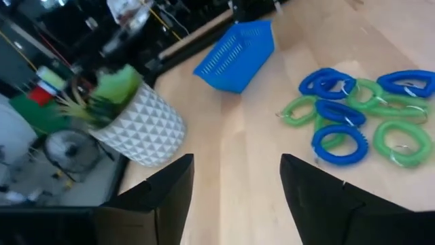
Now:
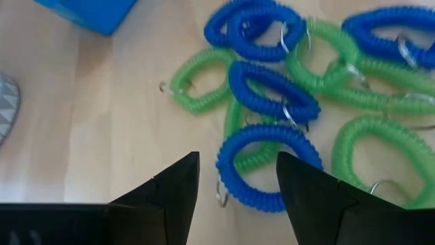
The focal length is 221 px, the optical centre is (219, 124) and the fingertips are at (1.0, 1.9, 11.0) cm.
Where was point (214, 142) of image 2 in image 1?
[308, 139]
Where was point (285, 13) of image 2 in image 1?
[344, 76]
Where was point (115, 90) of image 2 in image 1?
[247, 119]
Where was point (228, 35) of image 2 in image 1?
[314, 88]
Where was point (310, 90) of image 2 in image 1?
[359, 110]
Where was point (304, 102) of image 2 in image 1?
[357, 115]
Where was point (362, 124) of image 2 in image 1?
[389, 123]
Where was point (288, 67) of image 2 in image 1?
[347, 100]
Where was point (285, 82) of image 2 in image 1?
[346, 107]
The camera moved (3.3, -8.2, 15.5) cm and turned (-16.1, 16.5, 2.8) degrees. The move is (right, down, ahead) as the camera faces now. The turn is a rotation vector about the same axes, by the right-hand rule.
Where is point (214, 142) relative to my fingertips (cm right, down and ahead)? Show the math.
In image 1: (308, 139)
Lens distortion: small
With the camera's turn undone = (308, 139) rotated by (16.1, -16.5, -2.8) degrees = (240, 74)
Disparity in y = 74 − 142 = -68 px
Pixels from centre = 74 − 124 = -50 px
Depth = (focal length × move down − pixels from centre × move ahead) ÷ disparity = (221 × (-8.2) − (-50) × 15.5) ÷ (-68) = (-1812.2 − (-775)) ÷ (-68) = -1037.2 ÷ (-68) = 15.3 cm
Right of the camera = (x − centre x) × depth ÷ focal length = (214 − 219) × 15.3 ÷ 221 = -0.3 cm
Down from the camera = (y − centre y) × depth ÷ focal length = (142 − 124) × 15.3 ÷ 221 = 1.2 cm
Offset = (right, down, depth) − fingertips = (-0.3, 1.2, 15.3) − (1.0, 1.9, 11.0) = (-1.3, -0.7, 4.3) cm
Between the fingers? no
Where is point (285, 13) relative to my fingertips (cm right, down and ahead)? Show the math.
In image 1: (344, 76)
Lens distortion: small, but the point shifts too little to triangulate reliably
Estimated depth ≈ 14.8 cm
Right of the camera = (x − centre x) × depth ÷ focal length = (285 − 219) × 14.8 ÷ 221 = 4.4 cm
Down from the camera = (y − centre y) × depth ÷ focal length = (13 − 124) × 14.8 ÷ 221 = -7.4 cm
Offset = (right, down, depth) − fingertips = (4.4, -7.4, 14.8) − (1.0, 1.9, 11.0) = (3.4, -9.3, 3.8) cm
Between the fingers? no
